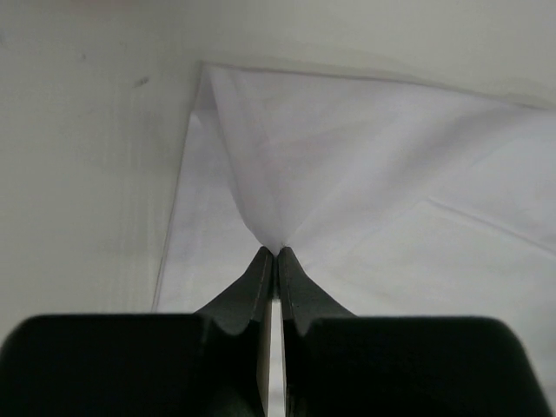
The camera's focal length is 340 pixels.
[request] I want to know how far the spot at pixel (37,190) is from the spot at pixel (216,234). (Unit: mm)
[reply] That's roughly 102 mm.
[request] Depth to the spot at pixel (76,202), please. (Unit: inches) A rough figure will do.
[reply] I'd say 8 in.
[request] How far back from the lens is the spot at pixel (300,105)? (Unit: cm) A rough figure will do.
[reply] It's about 19 cm away.
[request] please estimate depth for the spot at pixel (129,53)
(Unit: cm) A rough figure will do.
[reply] Around 17 cm.
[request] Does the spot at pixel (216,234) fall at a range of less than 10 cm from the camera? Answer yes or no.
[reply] No.
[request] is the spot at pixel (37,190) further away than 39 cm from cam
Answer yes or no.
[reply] No.
